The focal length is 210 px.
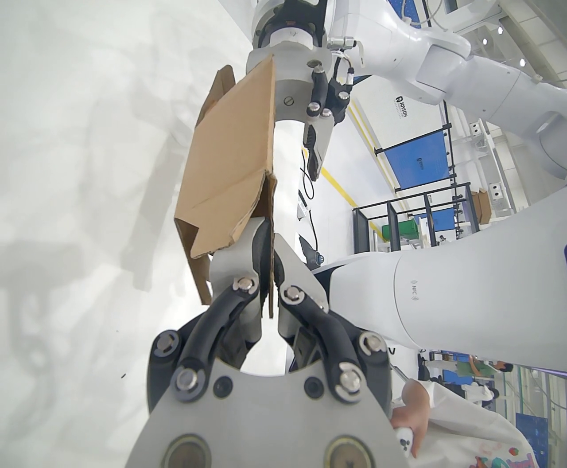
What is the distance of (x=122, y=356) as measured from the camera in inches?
7.62

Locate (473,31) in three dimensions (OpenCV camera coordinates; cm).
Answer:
(360.6, -367.5, 324.1)

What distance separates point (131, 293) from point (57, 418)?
111 mm

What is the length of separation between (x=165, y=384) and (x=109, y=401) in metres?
0.193

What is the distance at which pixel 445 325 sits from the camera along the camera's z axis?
0.359 meters

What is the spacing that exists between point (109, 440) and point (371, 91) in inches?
155.29

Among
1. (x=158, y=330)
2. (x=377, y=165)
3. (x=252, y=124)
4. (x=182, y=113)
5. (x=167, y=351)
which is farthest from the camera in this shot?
(x=377, y=165)

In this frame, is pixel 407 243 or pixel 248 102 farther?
pixel 407 243

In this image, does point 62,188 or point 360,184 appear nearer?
point 62,188

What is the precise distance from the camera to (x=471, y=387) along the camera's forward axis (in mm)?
3291

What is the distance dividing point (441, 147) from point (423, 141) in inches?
12.38

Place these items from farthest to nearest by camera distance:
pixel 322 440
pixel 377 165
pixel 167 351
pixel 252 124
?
pixel 377 165
pixel 252 124
pixel 167 351
pixel 322 440

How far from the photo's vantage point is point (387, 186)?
3.841 meters

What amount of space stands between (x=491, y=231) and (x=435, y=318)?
0.181m

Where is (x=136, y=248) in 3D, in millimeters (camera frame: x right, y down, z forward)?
(-142, 11, 220)

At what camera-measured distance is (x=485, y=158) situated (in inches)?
145.66

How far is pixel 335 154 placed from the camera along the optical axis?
2.363m

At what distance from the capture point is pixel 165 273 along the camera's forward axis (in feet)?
0.790

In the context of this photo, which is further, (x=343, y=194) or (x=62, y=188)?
(x=343, y=194)

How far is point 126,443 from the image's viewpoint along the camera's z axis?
0.584 ft

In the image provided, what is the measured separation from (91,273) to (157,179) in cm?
12.3

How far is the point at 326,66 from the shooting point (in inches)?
6.25

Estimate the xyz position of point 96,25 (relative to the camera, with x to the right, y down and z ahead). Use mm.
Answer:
(-199, -241, 212)
